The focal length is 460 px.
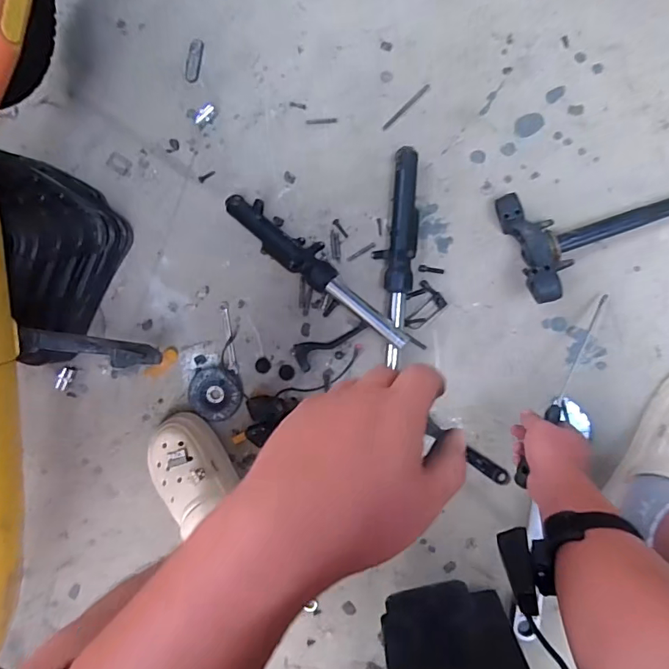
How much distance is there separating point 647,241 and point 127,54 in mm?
894

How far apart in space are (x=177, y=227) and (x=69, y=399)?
0.344 meters

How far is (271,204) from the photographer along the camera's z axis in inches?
29.19

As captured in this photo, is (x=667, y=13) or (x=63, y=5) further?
(x=63, y=5)

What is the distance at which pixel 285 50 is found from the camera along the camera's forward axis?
0.756 meters

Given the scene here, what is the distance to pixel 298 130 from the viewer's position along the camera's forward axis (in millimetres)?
746

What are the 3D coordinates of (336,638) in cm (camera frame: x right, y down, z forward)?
(0.3, 47.2, 71.2)

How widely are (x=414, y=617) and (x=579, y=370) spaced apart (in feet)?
1.361

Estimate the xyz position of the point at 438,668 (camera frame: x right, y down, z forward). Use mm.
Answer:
(120, 386, 530)

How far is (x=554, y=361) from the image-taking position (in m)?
0.683

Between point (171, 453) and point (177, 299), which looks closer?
point (171, 453)

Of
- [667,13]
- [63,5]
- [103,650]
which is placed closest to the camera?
[103,650]

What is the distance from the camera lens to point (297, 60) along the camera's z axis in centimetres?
75.3

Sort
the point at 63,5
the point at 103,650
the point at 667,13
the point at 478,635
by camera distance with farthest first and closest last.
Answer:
the point at 63,5, the point at 667,13, the point at 478,635, the point at 103,650

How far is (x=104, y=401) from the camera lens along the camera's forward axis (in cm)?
77.9

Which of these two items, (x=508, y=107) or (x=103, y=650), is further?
(x=508, y=107)

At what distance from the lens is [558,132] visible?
2.254 ft

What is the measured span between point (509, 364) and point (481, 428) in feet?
0.352

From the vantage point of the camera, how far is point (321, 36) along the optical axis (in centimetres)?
75.1

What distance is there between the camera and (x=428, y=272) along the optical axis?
2.320 feet

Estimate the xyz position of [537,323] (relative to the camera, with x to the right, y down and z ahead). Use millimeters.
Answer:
(304, -16, 686)

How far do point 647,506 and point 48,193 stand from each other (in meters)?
0.912

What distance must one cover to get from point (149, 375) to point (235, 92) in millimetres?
489
